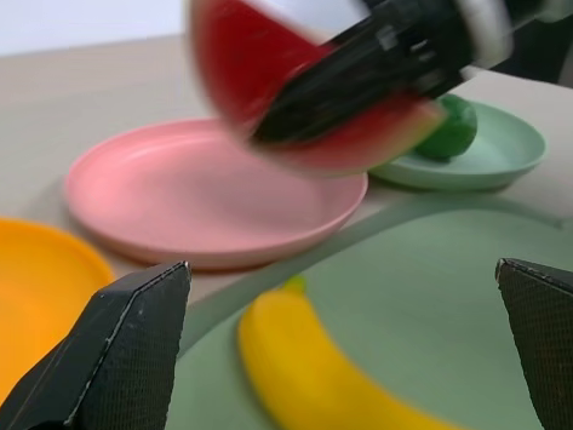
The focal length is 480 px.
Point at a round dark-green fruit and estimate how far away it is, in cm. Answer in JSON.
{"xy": [453, 129], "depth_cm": 38.6}
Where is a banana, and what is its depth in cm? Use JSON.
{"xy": [387, 428], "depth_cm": 16.1}
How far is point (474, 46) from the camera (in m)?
0.192
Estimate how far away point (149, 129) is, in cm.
40.0
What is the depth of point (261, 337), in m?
0.196
